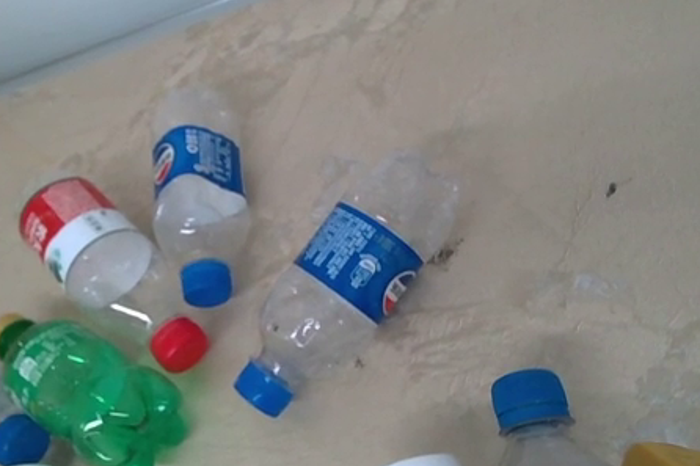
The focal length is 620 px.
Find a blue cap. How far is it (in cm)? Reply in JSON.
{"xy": [528, 396], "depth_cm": 25.8}
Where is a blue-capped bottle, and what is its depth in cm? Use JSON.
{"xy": [342, 286], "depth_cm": 30.6}
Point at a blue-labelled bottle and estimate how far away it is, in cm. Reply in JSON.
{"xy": [203, 215], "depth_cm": 37.8}
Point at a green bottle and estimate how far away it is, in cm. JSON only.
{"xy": [112, 407], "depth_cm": 33.0}
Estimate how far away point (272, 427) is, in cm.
34.4
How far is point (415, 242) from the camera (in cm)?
31.3
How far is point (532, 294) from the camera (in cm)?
31.7
